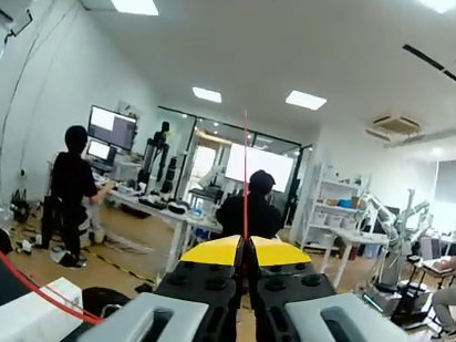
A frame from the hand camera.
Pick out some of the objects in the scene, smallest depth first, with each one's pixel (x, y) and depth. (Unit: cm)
1. white desk: [183, 225]; 177.6 cm
2. computer monitor: [116, 130]; 222.3 cm
3. computer monitor: [100, 151]; 222.7 cm
4. white desk: [351, 238]; 250.3 cm
5. white shelving unit: [315, 216]; 430.3 cm

